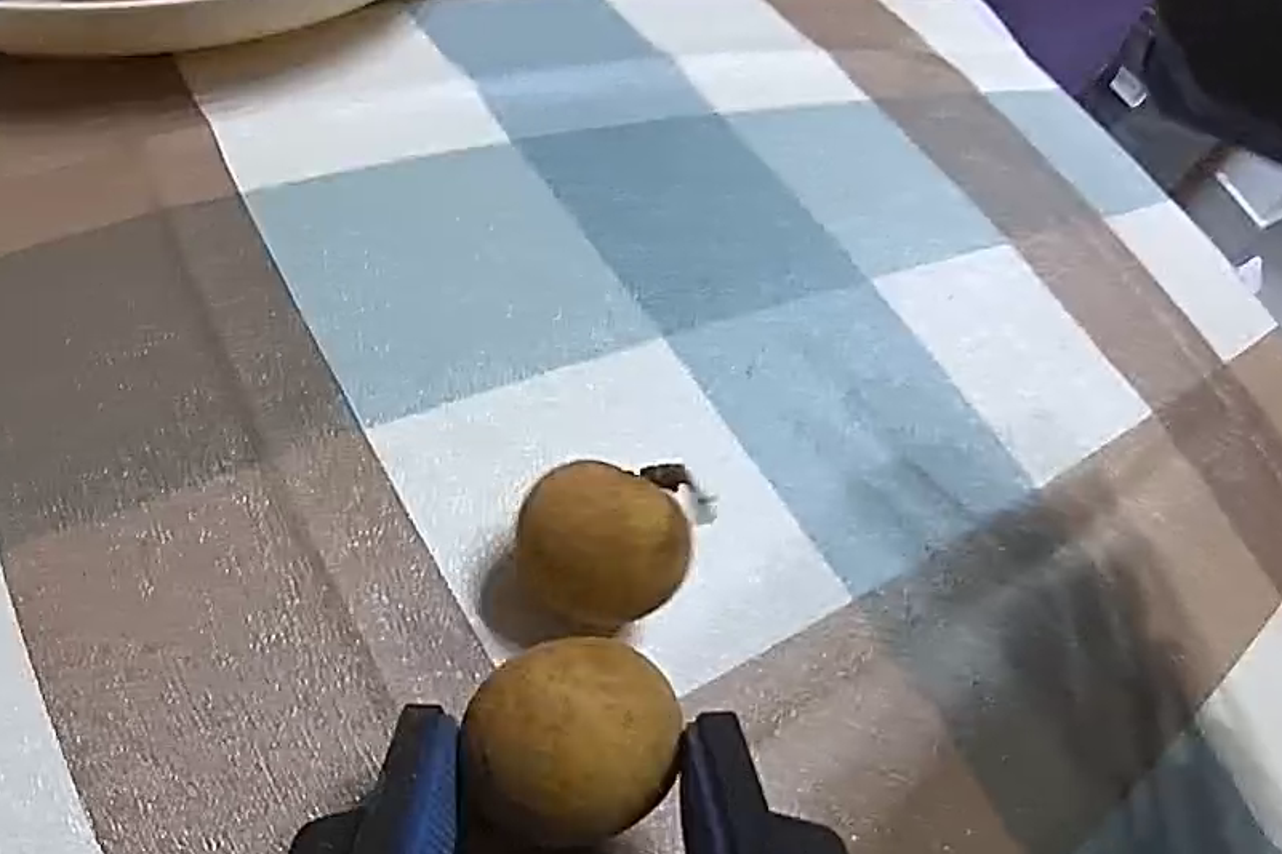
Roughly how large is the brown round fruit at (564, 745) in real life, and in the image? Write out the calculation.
Actual span ≈ 2.8 cm
Opposite edges: (474, 791), (673, 692)
Span in pixels = √((673 − 474)² + (791 − 692)²) = 222 px
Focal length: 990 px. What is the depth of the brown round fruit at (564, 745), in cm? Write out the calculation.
Distance = focal length × actual span ÷ span in pixels = 990 × 2.8 ÷ 222 = 12.5 cm
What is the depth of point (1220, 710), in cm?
18.6
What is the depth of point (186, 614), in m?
0.139
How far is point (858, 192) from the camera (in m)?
0.248
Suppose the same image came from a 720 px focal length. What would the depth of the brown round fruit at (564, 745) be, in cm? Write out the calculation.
Distance = focal length × actual span ÷ span in pixels = 720 × 2.8 ÷ 222 = 9.1 cm
